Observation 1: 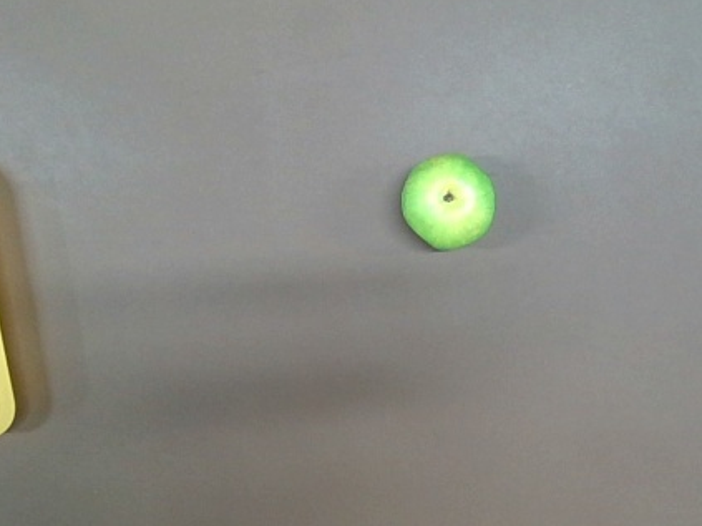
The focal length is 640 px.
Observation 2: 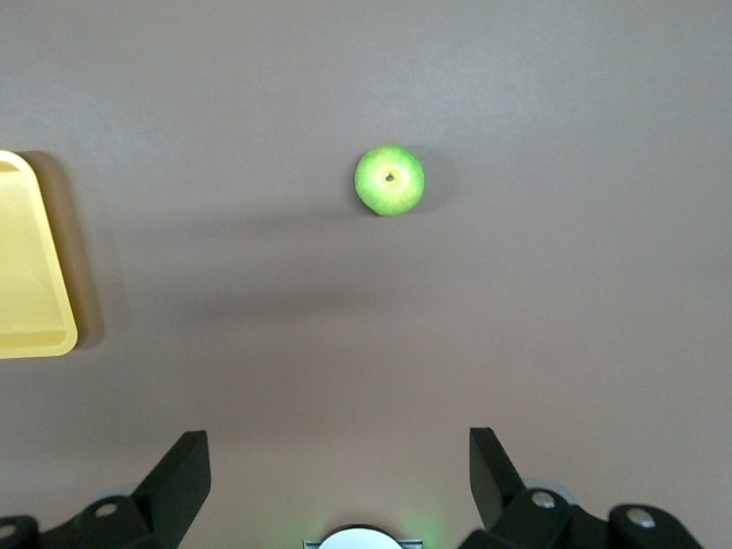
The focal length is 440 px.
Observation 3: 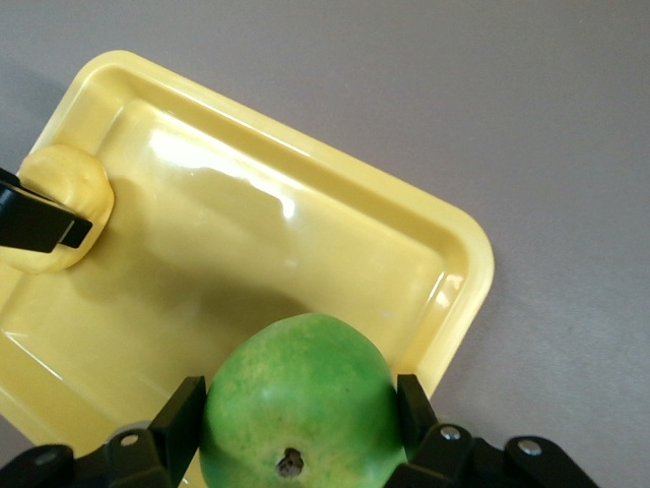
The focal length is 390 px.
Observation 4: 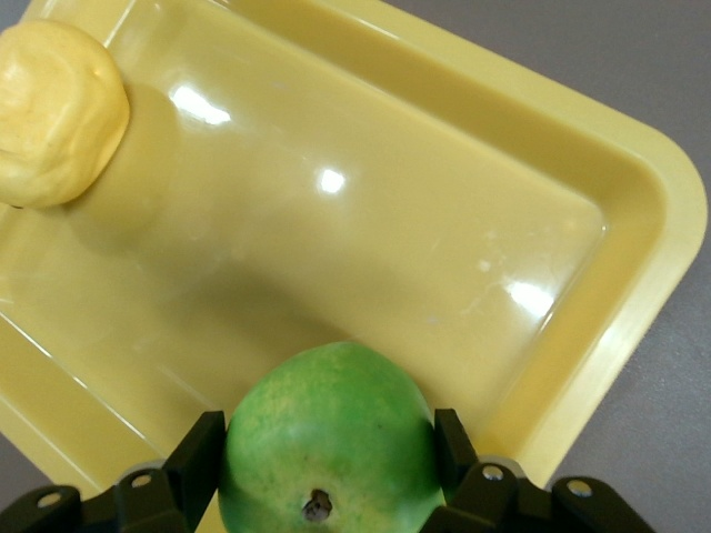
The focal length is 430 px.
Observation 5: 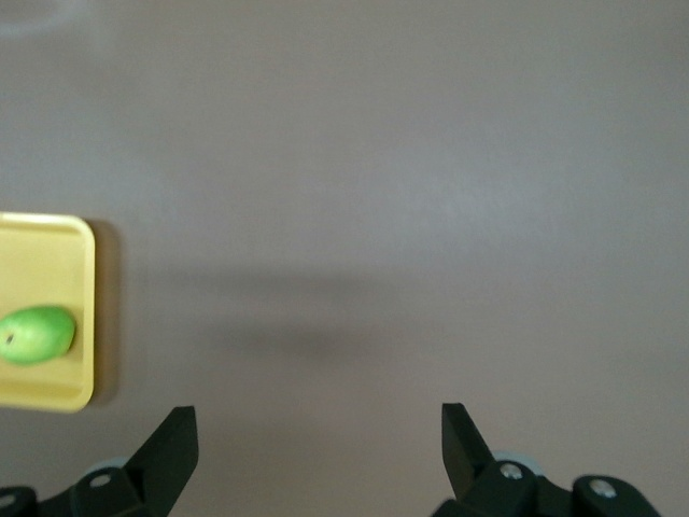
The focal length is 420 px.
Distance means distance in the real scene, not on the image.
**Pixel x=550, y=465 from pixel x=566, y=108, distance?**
17.5 inches

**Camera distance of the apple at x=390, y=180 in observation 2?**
18.7 inches

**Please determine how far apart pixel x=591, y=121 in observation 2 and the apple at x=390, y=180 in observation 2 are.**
9.6 inches

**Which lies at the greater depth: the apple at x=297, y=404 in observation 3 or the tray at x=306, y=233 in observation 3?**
The tray

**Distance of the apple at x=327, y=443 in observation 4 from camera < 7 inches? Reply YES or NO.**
YES

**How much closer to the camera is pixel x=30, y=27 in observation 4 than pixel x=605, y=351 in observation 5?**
12.3 inches

